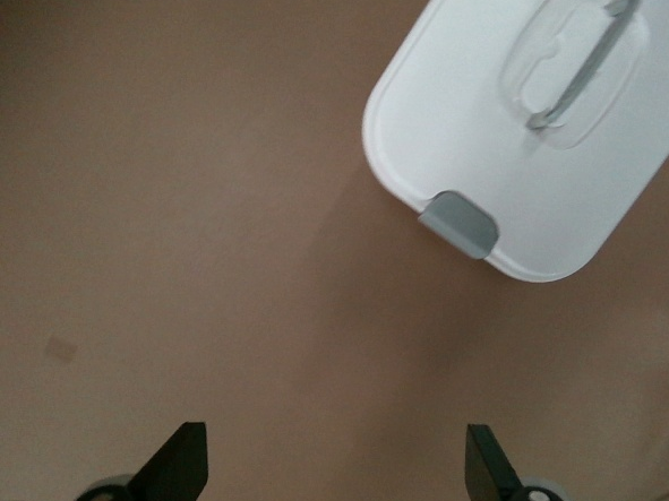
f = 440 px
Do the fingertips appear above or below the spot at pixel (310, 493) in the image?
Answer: above
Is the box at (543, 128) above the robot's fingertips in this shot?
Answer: yes
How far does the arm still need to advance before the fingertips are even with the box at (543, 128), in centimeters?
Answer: 21.0 centimeters
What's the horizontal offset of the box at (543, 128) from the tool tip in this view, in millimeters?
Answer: right: 156 millimeters
